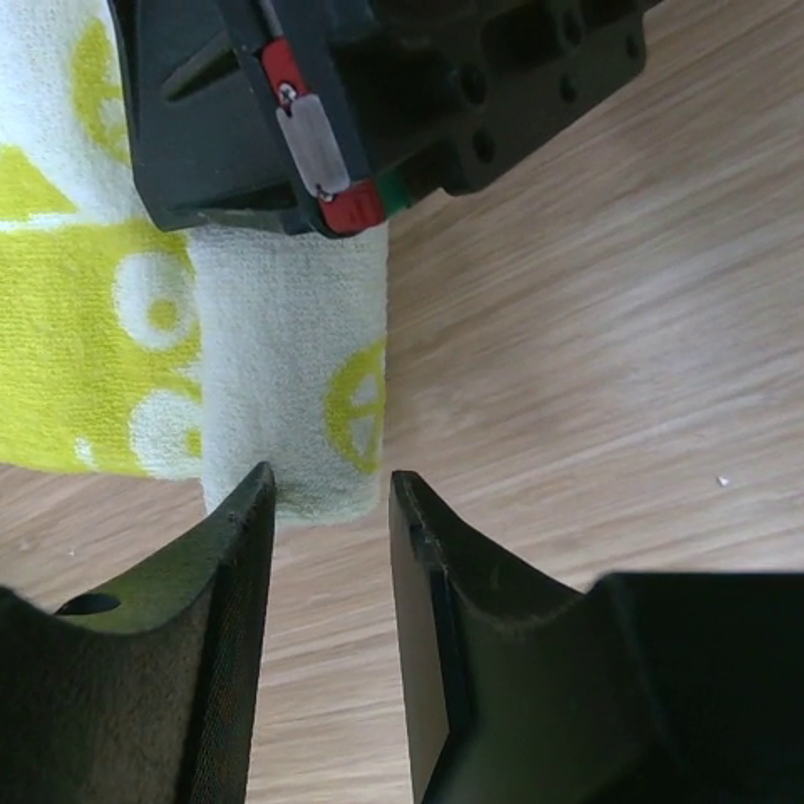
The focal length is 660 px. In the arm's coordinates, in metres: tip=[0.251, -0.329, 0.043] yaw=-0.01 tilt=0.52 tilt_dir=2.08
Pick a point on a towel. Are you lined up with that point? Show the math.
Towel: at (9, 317)
Where the gripper would land: (339, 480)
Error right in the image ~ -0.088 m
Error up in the image ~ 0.030 m
Image right, in the arm's axes = (cos(yaw), sin(yaw)) = (cos(-0.01), sin(-0.01)) = (1.000, -0.010)
Image up, in the arm's axes = (-sin(yaw), cos(yaw)) = (0.010, 1.000)
Move = error right * image right + error up * image up = -0.088 * (1.000, -0.010) + 0.030 * (0.010, 1.000) = (-0.088, 0.031) m
New position = tip + move = (0.251, -0.329) + (-0.088, 0.031) = (0.163, -0.298) m
Distance to move = sqrt((-0.088)**2 + 0.031**2) = 0.093 m
Lined up (within 0.02 m)? 0.093 >= 0.02, so no
